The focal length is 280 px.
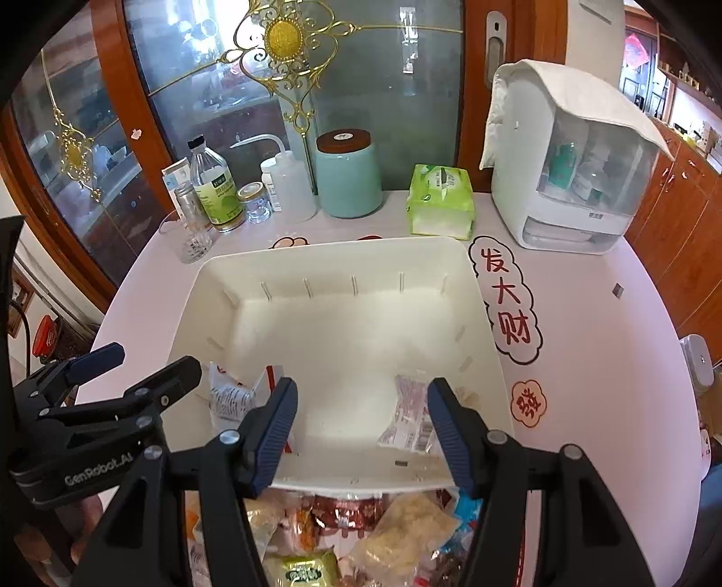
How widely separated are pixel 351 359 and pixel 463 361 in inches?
4.94

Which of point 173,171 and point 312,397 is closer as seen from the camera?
point 312,397

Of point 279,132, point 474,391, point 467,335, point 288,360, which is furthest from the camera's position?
point 279,132

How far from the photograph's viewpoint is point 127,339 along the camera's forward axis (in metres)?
0.359

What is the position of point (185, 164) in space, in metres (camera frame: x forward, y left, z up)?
(0.438, 0.376, 0.312)

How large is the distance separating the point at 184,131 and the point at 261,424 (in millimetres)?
606

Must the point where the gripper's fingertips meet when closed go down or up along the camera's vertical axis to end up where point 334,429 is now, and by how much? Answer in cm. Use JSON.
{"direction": "down", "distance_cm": 8.7}

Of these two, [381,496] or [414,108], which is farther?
[414,108]

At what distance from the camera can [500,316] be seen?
0.328 metres

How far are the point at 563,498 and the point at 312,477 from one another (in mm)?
247

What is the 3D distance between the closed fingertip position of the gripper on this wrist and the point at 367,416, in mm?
161

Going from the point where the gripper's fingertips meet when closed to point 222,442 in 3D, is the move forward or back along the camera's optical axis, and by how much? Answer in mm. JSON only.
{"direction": "back", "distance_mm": 59}

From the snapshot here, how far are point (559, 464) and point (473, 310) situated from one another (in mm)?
212

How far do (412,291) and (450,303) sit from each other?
0.170ft

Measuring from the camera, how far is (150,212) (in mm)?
1198

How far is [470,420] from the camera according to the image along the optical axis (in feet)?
0.279

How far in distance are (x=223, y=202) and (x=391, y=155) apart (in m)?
0.334

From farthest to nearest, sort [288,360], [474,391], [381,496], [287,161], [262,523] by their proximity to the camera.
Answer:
[287,161]
[288,360]
[474,391]
[381,496]
[262,523]

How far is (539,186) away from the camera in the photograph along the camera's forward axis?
0.291 metres

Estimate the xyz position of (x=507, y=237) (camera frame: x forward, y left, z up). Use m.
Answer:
(0.408, -0.246, 0.123)

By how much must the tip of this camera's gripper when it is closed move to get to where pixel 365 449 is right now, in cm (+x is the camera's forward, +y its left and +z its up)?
(12.3, -0.2, -10.2)

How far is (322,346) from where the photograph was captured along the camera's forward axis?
325mm

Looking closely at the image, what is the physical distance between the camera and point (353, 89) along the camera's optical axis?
1.199ft

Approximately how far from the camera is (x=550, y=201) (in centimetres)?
29.0

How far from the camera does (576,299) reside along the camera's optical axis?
330mm

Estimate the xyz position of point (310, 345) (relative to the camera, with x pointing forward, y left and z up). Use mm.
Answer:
(327, 62, -42)
